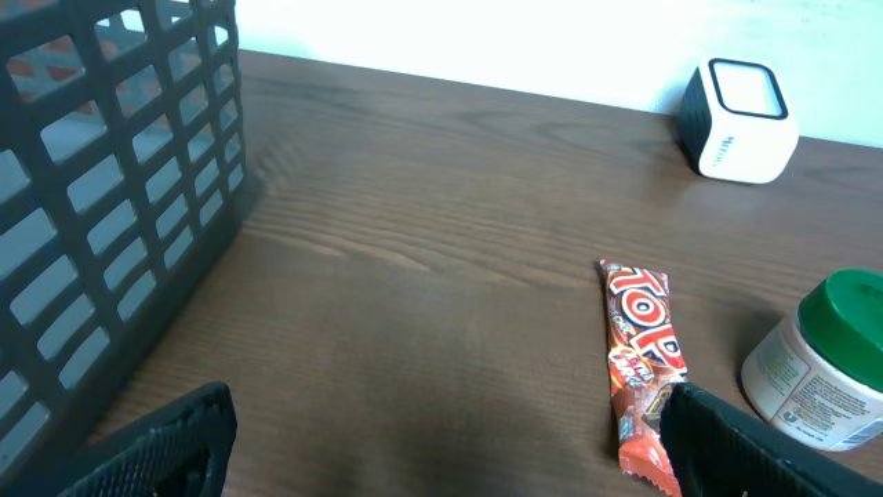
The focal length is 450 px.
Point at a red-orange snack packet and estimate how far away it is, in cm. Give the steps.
Pixel: (645, 361)
Endpoints: (611, 381), (686, 373)
Size in pixels = sqrt((686 - 611)^2 + (381 - 373)^2) = 75 px
Actual size: about 4.3 cm
Depth = focal length * actual size / size in pixels = 450 * 4.3 / 75 = 25.8 cm
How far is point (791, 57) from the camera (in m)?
0.510
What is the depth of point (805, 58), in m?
0.509
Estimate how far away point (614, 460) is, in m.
0.236
